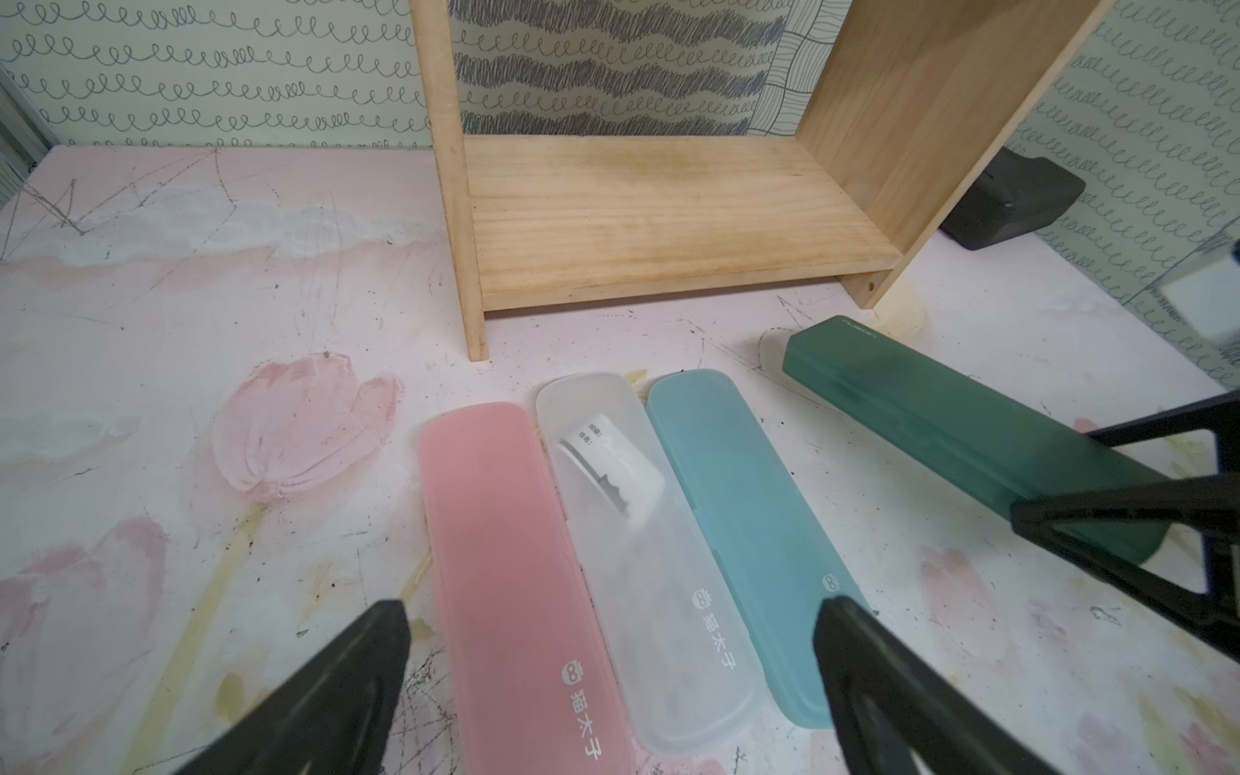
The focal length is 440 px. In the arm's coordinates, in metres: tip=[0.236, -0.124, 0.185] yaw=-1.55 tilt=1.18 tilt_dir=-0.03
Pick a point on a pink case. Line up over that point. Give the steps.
Pink case: pixel (540, 712)
Going straight down, the gripper lands at: (574, 704)
Error right in the picture ≈ -0.016 m
Error up in the picture ≈ -0.003 m
Picture right, in the arm's axes = (cos(yaw), sin(yaw)) = (cos(-1.55), sin(-1.55)) = (0.021, -1.000)
Picture up, in the arm's axes = (-sin(yaw), cos(yaw)) = (1.000, 0.021)
Move = error right · picture right + error up · picture up = -0.016 · (0.021, -1.000) + (-0.003) · (1.000, 0.021) = (-0.003, 0.016) m
New position = tip + move = (0.236, -0.124) + (-0.003, 0.016) = (0.233, -0.108) m
Distance to move = √((-0.003)² + 0.016²) = 0.016 m
Lined up already (within 0.02 m)? 0.016 < 0.02, so yes
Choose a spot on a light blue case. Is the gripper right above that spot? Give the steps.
Light blue case: pixel (777, 558)
Going straight down, the gripper lands at: (574, 704)
Error right in the picture ≈ 0.119 m
Error up in the picture ≈ 0.069 m
Picture right, in the arm's axes = (cos(yaw), sin(yaw)) = (cos(-1.55), sin(-1.55)) = (0.021, -1.000)
Picture up, in the arm's axes = (-sin(yaw), cos(yaw)) = (1.000, 0.021)
Move = error right · picture right + error up · picture up = 0.119 · (0.021, -1.000) + 0.069 · (1.000, 0.021) = (0.071, -0.118) m
New position = tip + move = (0.236, -0.124) + (0.071, -0.118) = (0.307, -0.242) m
Distance to move = √(0.071² + (-0.118)²) = 0.138 m
Lined up (within 0.02 m)? 0.138 ≥ 0.02, so no
